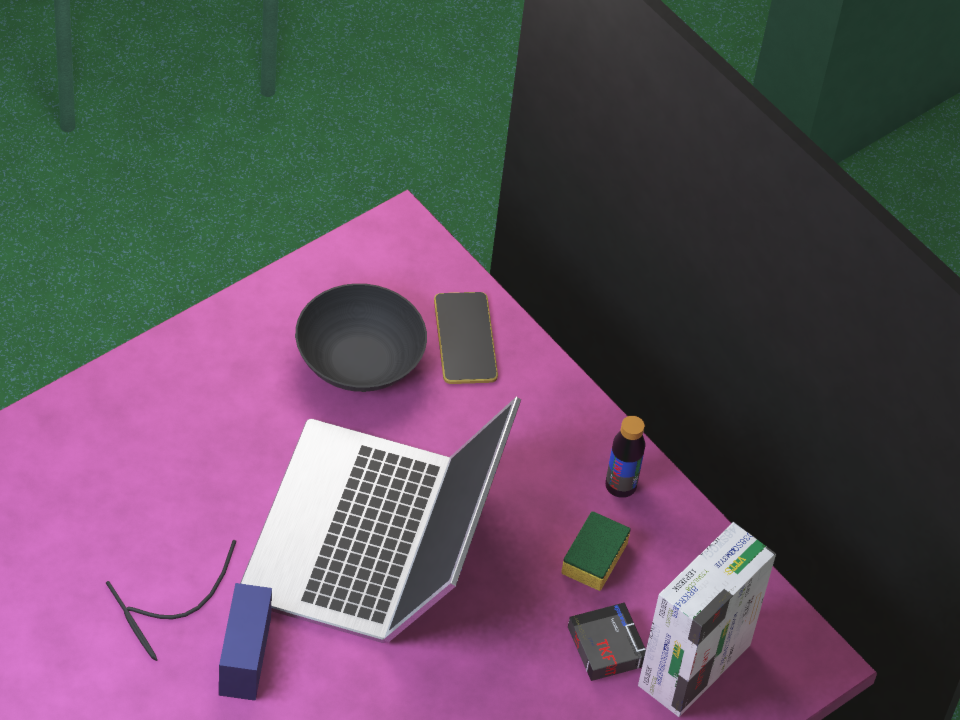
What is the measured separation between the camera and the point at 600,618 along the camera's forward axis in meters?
3.86

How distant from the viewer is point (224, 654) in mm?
3727

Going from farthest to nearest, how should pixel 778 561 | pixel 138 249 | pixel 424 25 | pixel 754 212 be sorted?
pixel 424 25 → pixel 138 249 → pixel 778 561 → pixel 754 212

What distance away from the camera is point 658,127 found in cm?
406.2

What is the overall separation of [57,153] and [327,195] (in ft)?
1.64

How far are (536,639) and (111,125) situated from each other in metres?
1.96

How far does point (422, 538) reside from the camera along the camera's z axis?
3.92m

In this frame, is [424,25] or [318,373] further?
[424,25]

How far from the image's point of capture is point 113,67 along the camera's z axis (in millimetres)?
5575

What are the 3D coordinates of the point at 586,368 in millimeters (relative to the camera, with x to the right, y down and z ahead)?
(163, 13, 4561)

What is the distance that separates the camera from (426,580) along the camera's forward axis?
3.79 meters

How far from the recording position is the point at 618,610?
3.87m

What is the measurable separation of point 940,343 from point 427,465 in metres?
0.71

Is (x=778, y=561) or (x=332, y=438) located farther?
(x=778, y=561)

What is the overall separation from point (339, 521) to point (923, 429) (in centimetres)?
77.6

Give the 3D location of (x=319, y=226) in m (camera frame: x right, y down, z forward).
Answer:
(-0.290, -0.241, 5.378)

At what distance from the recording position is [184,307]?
206.32 inches
